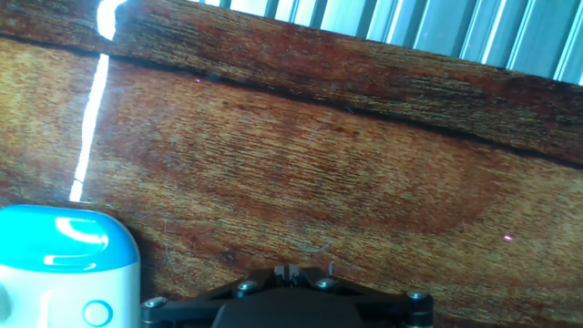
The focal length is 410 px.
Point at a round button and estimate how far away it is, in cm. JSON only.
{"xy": [96, 312], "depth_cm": 36.7}
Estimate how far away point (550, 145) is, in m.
0.343
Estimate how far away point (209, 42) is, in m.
0.359
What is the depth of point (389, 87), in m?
0.349
